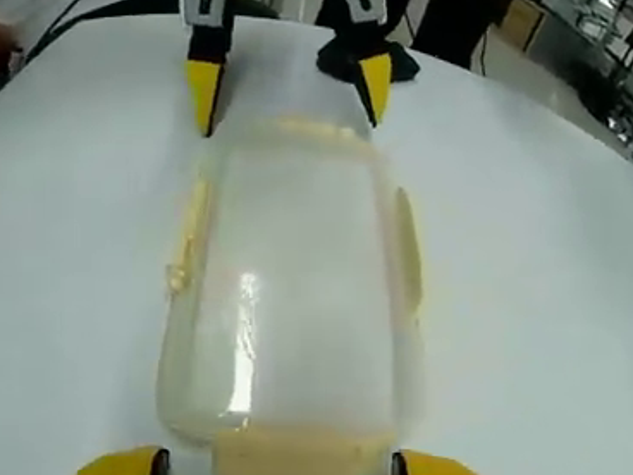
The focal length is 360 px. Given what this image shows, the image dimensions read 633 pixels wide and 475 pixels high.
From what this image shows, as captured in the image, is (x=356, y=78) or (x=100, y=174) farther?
(x=356, y=78)

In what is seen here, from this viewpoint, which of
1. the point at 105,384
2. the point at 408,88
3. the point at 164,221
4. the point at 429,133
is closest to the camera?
the point at 105,384

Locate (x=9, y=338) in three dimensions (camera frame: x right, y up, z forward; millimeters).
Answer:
(-141, -43, 119)

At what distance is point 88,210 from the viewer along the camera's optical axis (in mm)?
169

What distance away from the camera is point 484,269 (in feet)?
0.677

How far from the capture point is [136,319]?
0.142m

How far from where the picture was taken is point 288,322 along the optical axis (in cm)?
15.7

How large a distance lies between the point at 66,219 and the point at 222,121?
0.396 ft

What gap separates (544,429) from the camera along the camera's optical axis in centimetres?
15.2

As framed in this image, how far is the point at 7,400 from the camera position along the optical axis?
0.103 meters

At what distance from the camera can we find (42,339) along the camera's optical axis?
12.4 centimetres

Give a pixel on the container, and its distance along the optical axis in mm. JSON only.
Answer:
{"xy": [288, 288], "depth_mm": 168}

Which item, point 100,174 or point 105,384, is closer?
point 105,384

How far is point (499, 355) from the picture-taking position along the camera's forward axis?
17.3 cm

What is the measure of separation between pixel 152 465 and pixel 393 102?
305mm

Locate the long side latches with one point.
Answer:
(405, 246)

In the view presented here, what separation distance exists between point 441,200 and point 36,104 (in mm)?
318

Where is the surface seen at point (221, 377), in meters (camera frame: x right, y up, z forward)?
(-0.038, -0.057, 0.136)

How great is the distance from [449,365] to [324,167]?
0.444 ft
